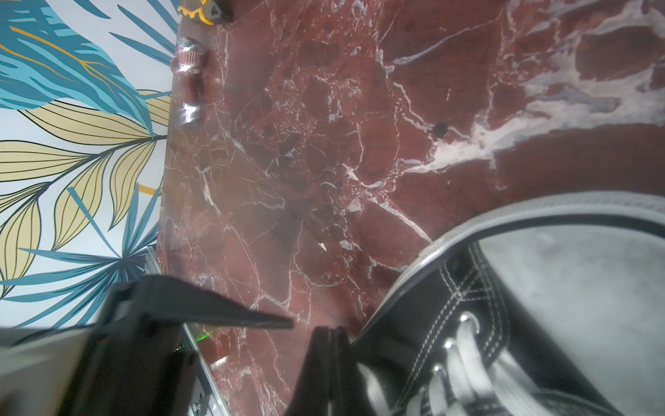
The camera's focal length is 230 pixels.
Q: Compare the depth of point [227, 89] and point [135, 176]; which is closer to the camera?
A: point [227, 89]
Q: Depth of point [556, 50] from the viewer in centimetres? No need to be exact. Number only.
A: 11
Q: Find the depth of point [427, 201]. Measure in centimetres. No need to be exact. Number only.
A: 15
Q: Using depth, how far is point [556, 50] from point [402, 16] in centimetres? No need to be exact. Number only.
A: 9
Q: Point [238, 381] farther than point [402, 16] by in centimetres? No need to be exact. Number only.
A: 16
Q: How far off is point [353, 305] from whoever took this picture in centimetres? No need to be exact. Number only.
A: 19
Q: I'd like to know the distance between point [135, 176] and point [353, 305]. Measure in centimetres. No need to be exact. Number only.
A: 59
